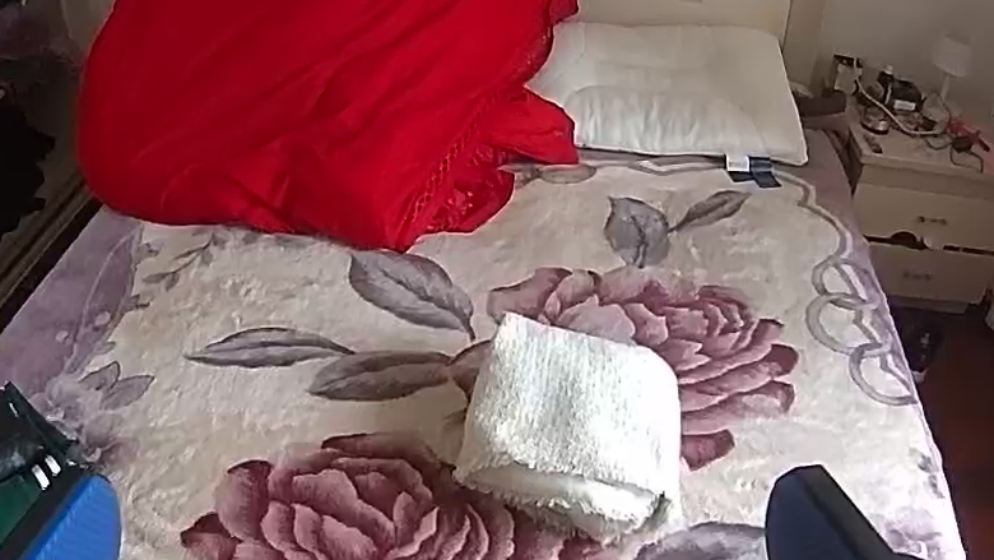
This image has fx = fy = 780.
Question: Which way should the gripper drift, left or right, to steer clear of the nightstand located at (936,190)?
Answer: left

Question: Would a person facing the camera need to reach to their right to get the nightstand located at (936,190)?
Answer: no

